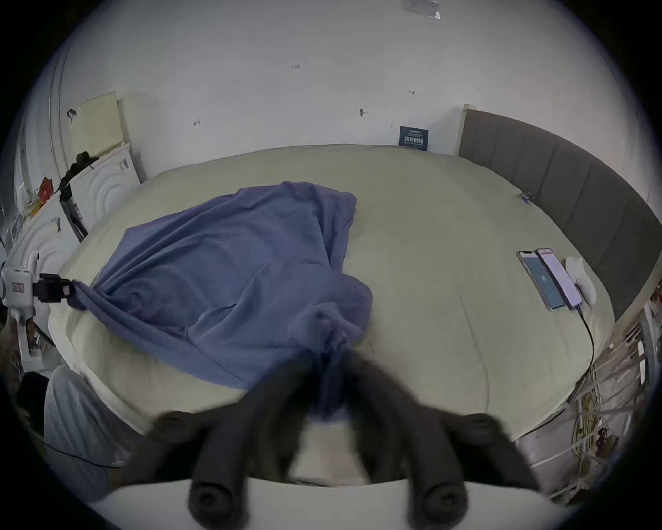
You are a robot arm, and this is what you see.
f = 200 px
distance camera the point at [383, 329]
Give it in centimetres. about 18.7 cm
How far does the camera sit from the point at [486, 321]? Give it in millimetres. about 196 mm
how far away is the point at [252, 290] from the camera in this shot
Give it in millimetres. about 195 mm
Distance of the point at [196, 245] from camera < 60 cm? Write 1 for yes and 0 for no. 1
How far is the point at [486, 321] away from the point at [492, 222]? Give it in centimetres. about 27.7 cm
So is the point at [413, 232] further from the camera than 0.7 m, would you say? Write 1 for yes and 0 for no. 0
